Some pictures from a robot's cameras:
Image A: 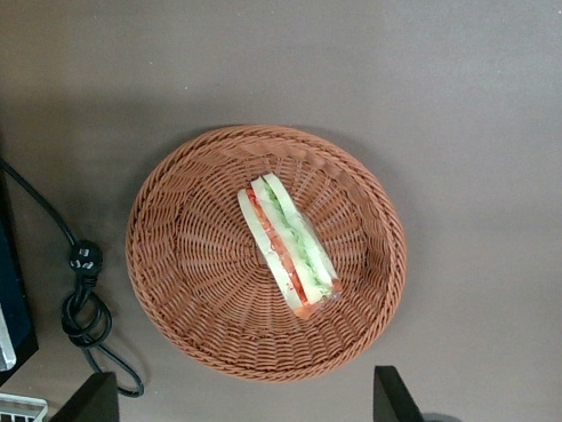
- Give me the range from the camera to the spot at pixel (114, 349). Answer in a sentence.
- Its depth is about 0.587 m.
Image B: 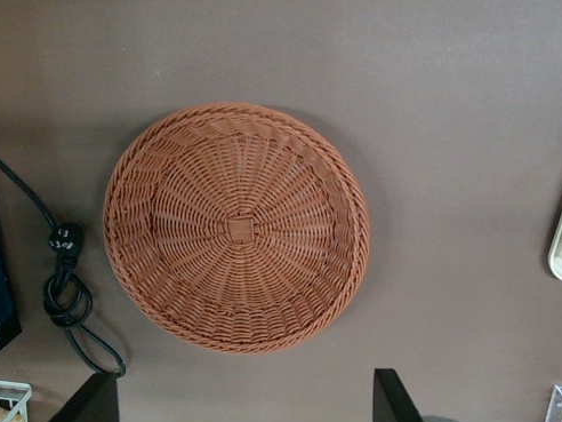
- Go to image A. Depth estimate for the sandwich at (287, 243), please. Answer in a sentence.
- Its depth is about 0.412 m.
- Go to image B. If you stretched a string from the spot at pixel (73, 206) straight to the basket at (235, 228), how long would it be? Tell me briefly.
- Estimated: 0.202 m.
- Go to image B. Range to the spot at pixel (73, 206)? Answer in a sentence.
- That's 0.553 m.
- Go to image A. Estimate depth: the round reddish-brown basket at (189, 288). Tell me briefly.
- Somewhere near 0.527 m.
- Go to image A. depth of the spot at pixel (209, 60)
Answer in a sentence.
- It's about 0.456 m away.
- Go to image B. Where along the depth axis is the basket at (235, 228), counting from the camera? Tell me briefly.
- 0.528 m.
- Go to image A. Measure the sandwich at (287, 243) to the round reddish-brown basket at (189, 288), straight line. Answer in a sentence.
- It's about 0.174 m.
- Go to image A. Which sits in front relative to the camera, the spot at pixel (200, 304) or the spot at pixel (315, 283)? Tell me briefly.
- The spot at pixel (315, 283).
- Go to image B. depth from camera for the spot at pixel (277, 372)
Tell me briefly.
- About 0.603 m from the camera.
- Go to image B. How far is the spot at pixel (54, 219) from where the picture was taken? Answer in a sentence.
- The spot at pixel (54, 219) sits about 0.556 m away.
